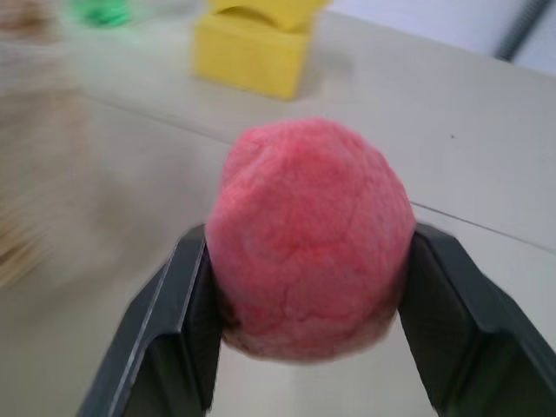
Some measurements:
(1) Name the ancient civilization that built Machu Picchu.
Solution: The Inca
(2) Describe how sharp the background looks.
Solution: Blurry and out of focus
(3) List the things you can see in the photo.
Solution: A round pinkish-red object, two dark gripper fingers, a yellow blocky object, a small green object and a pale surface are in view.
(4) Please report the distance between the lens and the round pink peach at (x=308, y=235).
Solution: 66 mm
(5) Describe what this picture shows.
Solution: A dark two-fingered gripper holds a round, pinkish-red object above a pale surface, with blurry yellow and green objects in the background.
